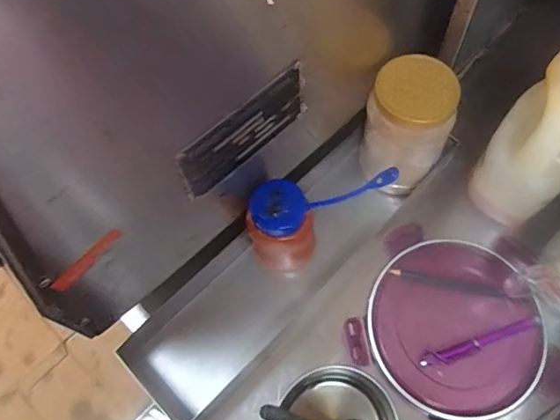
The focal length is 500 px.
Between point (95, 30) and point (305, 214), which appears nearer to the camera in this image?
point (95, 30)

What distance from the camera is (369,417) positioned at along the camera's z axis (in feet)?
1.70

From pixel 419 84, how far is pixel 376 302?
10.16 inches

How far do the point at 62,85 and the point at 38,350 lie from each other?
2.979 ft

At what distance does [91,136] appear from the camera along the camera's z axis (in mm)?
308

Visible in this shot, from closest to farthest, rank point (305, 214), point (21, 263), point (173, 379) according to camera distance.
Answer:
point (21, 263)
point (305, 214)
point (173, 379)

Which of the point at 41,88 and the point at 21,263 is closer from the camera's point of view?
the point at 41,88

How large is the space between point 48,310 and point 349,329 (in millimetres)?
311

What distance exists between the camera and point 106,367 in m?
1.00

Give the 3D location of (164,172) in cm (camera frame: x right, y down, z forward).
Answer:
(-8.5, -2.9, 38.7)

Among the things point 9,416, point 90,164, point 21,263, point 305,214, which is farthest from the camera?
point 9,416

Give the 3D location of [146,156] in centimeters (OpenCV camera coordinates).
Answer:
(-9.1, -3.8, 35.8)

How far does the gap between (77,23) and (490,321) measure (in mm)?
553

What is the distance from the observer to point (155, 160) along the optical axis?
0.37 m

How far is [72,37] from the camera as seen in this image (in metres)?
0.25

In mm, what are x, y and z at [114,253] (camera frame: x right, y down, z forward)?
(-131, 33, 419)

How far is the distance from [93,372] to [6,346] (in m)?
0.18

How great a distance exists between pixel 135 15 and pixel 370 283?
42.1cm

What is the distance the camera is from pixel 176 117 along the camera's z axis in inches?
13.84

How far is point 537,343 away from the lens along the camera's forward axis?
1.813 ft

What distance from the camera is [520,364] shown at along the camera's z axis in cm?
55.1

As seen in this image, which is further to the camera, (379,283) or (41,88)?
(379,283)

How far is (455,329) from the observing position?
0.60 meters
